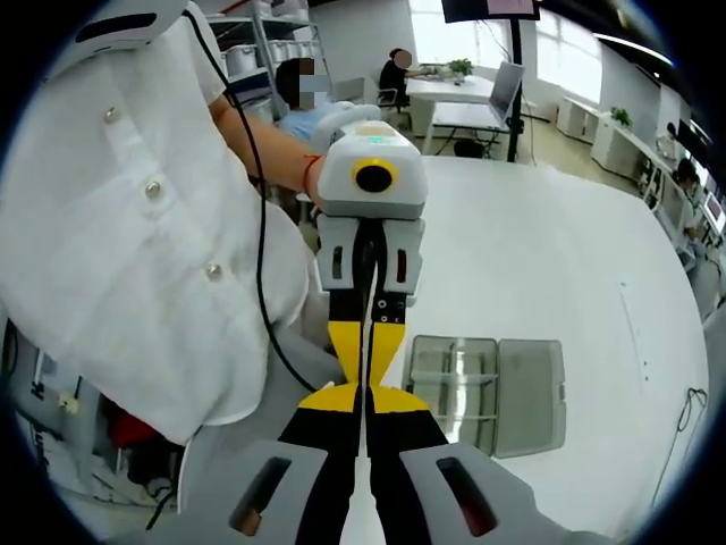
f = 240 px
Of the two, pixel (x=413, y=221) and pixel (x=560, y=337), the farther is pixel (x=560, y=337).
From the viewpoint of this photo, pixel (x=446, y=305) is 372 millimeters away.
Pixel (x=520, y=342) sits 274 millimeters from the camera.
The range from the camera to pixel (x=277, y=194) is 1070 millimeters.
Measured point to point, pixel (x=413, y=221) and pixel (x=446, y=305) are 235 millimeters apart.
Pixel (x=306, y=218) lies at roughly 1178 millimeters from the camera.
